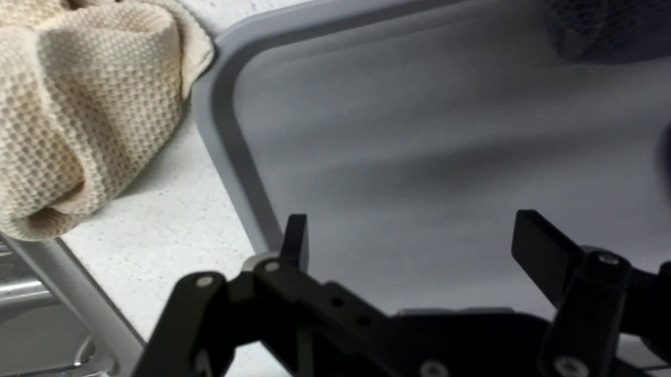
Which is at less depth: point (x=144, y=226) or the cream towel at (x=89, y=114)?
the cream towel at (x=89, y=114)

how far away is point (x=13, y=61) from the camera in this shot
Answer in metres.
0.177m

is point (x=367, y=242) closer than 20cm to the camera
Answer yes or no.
no

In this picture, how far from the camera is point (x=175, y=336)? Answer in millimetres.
85mm

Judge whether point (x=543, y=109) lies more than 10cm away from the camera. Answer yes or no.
yes

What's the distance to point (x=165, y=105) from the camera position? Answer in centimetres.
22.3cm

